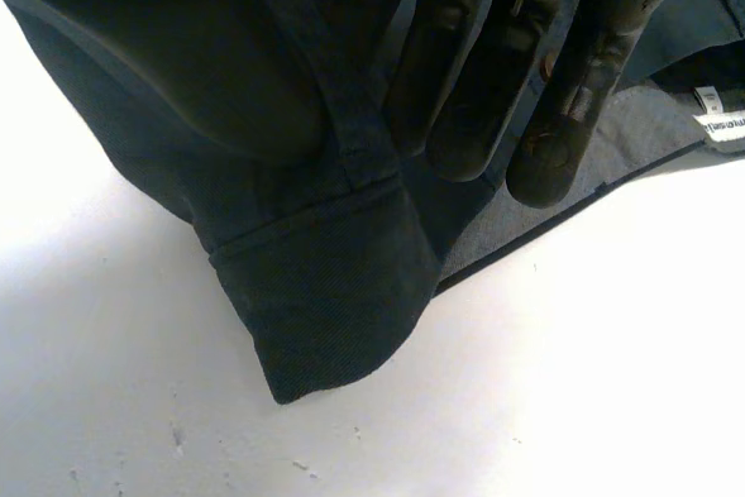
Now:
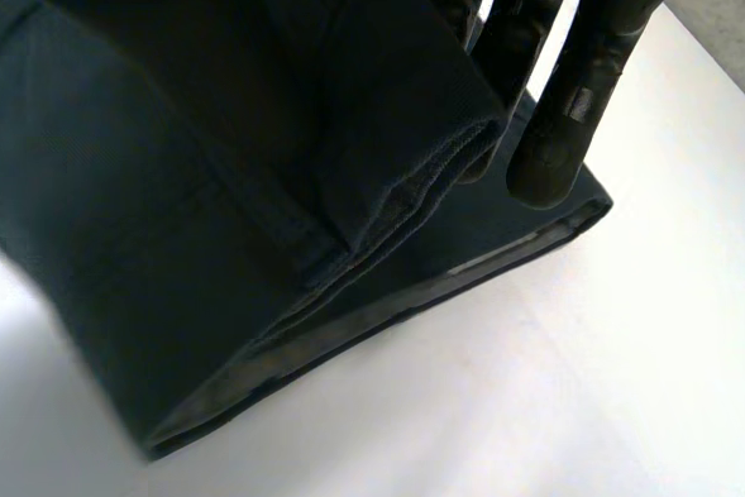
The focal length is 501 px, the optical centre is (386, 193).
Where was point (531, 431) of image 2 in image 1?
out of view
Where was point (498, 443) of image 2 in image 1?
[714, 459]
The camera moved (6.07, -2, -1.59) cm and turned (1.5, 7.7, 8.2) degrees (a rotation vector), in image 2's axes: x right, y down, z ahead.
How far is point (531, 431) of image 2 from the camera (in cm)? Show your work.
Same point in image 1: out of view, so can't triangulate
Depth by eye ≈ 22.0 cm
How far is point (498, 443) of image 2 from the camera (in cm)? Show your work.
Same point in image 1: (714, 459)
Lens distortion: small
Without the rotation = (714, 459) rotated by (-1.5, -7.7, -8.2) degrees = (661, 412)
Disparity in x = 661 − 498 = 163 px
Pixels from centre = 661 − 386 = 275 px
Depth = (focal length × move right − pixels from centre × move ahead) / disparity = (501 × 6.07 − 275 × (-1.59)) / 163 = (3041.07 − (-437.25)) / 163 = 3478.32 / 163 = 21.3 cm
